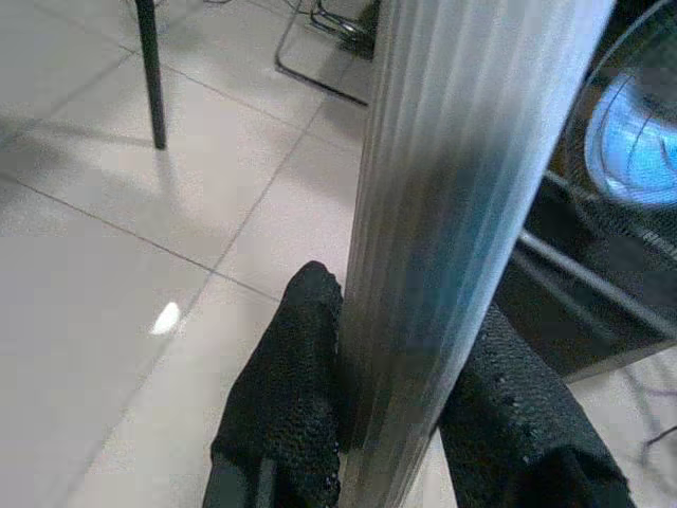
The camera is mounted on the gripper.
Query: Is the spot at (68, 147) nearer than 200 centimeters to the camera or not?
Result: Yep
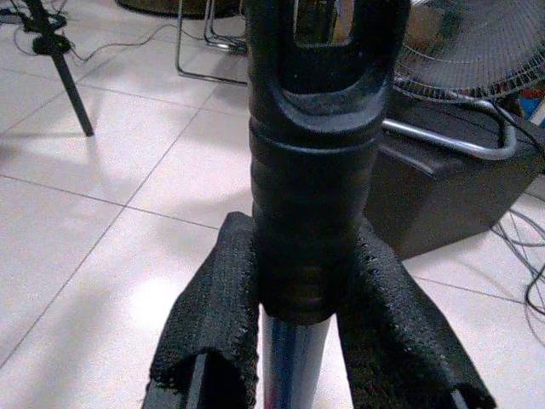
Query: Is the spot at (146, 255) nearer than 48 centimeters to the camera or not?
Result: Nope
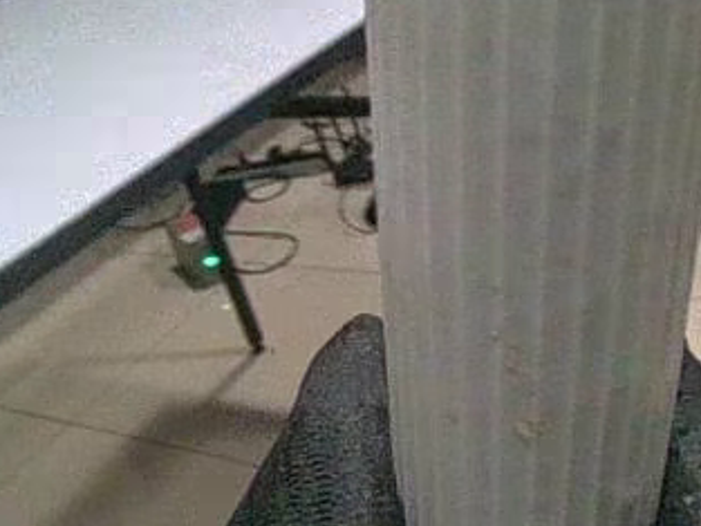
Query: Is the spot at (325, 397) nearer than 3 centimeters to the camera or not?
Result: Nope
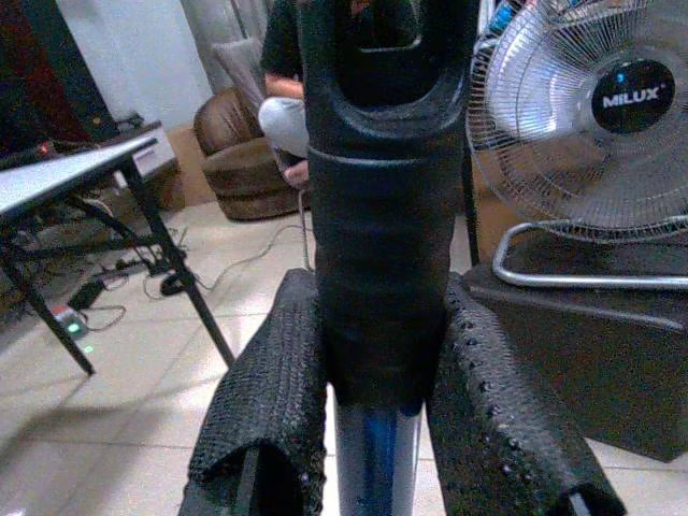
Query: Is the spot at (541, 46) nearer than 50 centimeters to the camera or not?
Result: Nope
